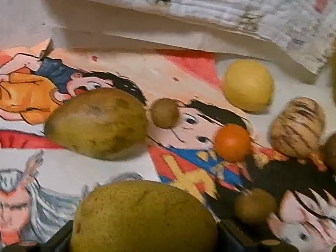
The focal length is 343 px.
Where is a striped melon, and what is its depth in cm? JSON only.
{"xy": [298, 127], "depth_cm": 29.4}
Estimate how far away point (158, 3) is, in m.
0.319
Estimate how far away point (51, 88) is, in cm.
31.2
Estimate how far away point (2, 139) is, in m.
0.247
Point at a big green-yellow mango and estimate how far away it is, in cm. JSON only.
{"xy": [143, 242], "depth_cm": 11.4}
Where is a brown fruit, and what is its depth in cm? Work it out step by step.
Location: (164, 112)
Edge pixels: (164, 97), (164, 129)
Span in pixels = 129 - 97 = 32 px
True span: about 2.8 cm
Depth = focal length * true span / span in pixels = 343 * 2.8 / 32 = 30.0 cm
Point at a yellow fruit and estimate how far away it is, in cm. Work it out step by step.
Location: (248, 85)
Edge pixels: (224, 76), (272, 94)
Span in pixels = sqrt((272 - 224)^2 + (94 - 76)^2) = 51 px
True span: about 5.6 cm
Depth = focal length * true span / span in pixels = 343 * 5.6 / 51 = 37.7 cm
